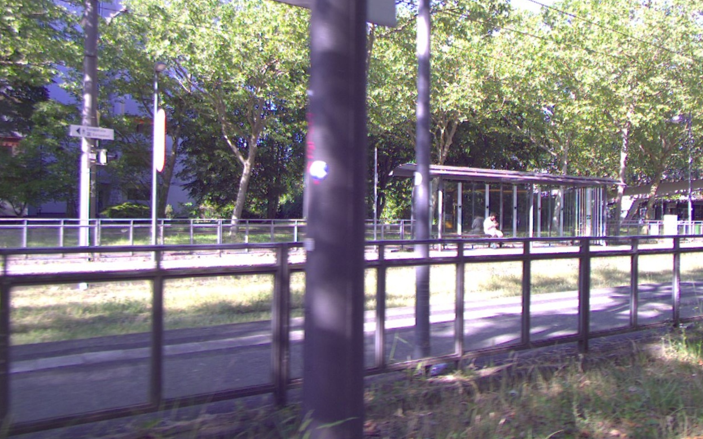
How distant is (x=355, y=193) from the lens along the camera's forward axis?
2.79m

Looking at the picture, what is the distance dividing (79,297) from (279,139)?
2913cm

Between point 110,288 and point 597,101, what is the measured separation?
2182cm

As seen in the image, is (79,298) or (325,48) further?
(79,298)

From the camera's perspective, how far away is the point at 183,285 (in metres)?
10.3

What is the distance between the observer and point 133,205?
1775 inches

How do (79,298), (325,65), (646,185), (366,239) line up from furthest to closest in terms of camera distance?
(646,185)
(79,298)
(366,239)
(325,65)

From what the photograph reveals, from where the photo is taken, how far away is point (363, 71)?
282 cm

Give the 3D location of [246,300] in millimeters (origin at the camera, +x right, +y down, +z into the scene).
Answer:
(-1596, 1181, 8538)

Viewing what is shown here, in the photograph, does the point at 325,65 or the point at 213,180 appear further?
the point at 213,180

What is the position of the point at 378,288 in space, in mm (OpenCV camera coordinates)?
(184, 441, 3731)

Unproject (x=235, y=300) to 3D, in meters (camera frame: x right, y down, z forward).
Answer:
(-1.76, 1.17, 8.48)

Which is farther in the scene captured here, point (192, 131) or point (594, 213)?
point (192, 131)

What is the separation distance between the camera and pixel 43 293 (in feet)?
29.8

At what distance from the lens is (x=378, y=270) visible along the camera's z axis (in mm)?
3707

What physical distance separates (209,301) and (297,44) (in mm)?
6234

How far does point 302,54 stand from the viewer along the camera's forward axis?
2758 millimetres

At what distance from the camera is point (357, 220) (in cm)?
275

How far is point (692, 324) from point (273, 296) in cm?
564

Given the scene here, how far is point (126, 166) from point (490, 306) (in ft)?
125

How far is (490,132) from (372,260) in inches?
1675

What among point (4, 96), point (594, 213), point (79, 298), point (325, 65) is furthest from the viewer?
point (4, 96)

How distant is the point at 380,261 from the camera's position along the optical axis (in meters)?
3.73
